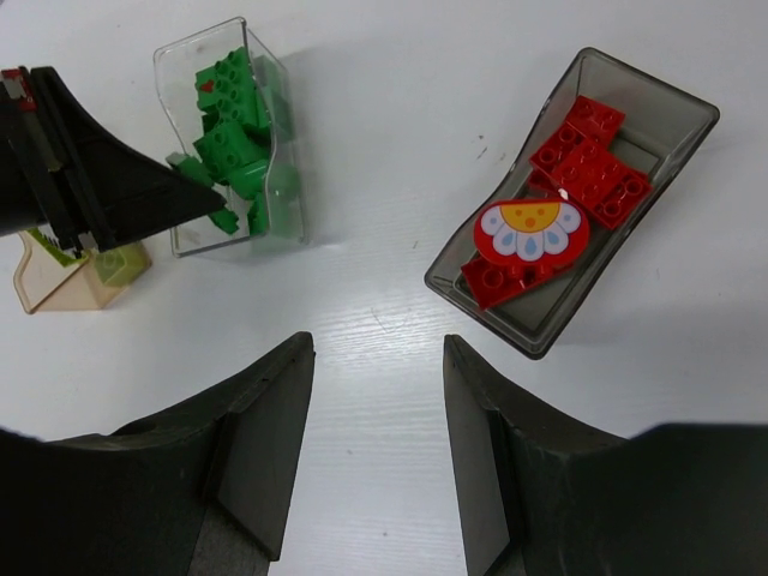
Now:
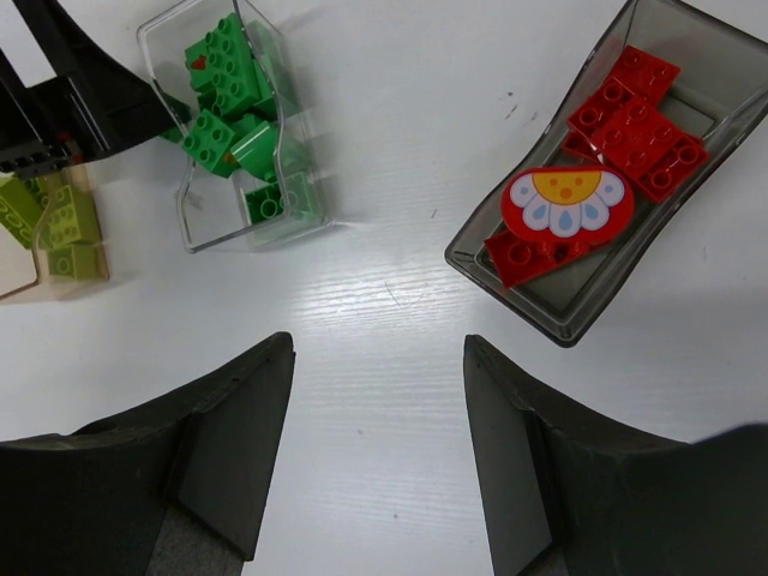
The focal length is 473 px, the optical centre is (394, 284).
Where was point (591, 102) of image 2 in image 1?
[548, 143]
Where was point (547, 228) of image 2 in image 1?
[515, 253]
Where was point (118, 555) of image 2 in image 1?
on the gripper
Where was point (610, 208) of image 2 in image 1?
[568, 234]
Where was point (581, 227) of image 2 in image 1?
[544, 252]
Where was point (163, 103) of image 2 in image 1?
moved
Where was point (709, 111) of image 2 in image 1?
[654, 150]
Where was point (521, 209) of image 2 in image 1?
[491, 237]
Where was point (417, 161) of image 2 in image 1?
[398, 197]
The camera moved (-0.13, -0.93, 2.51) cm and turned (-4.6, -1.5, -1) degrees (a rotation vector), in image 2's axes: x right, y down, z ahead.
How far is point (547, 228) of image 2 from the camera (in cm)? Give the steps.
Match in image 1: (515, 253)
Lens distortion: small
With the camera's turn undone = (515, 253) rotated by (4.6, 1.5, 1) degrees = (530, 216)
Disparity in x = 530 - 547 = -17 px
Pixels from centre = 530 - 394 = 136 px
Depth = (focal length · move right - pixels from centre · move ahead) / disparity = (473 · (-0.13) - 136 · 2.51) / (-17) = (-61.49 - 341.36) / (-17) = -402.85 / (-17) = 23.7 cm
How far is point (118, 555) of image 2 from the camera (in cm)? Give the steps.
Match in image 1: it moves with the camera, so can't triangulate
Depth by eye ≈ 6.3 cm
